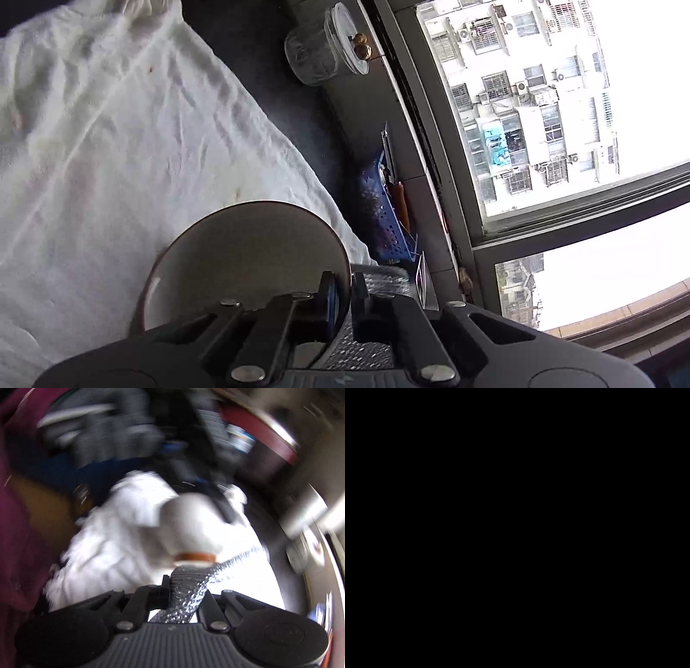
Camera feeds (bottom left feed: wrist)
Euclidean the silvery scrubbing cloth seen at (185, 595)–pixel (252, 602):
1.6 inches
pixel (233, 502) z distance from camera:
14.7 inches
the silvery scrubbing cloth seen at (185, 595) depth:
3.7 inches
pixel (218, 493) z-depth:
5.7 inches
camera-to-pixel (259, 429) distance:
13.4 inches
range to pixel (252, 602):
2.8 inches
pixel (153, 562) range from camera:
8.6 inches
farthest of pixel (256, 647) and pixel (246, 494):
Pixel (246, 494)
